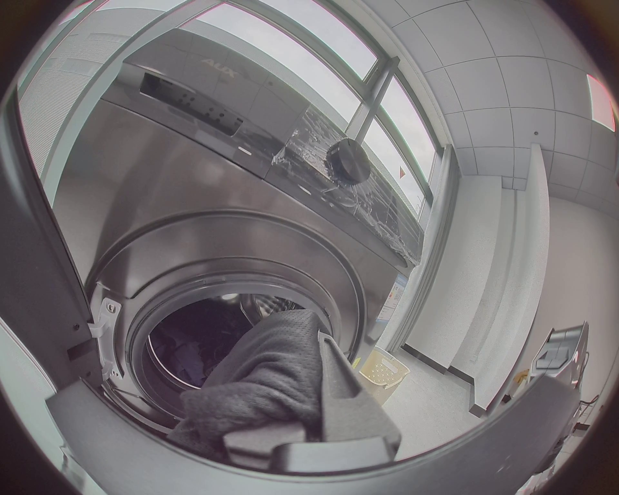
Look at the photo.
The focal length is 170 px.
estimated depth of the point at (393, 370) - 70 centimetres
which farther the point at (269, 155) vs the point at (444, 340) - the point at (444, 340)
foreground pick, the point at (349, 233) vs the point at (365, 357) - the point at (349, 233)
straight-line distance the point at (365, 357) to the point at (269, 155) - 43 centimetres
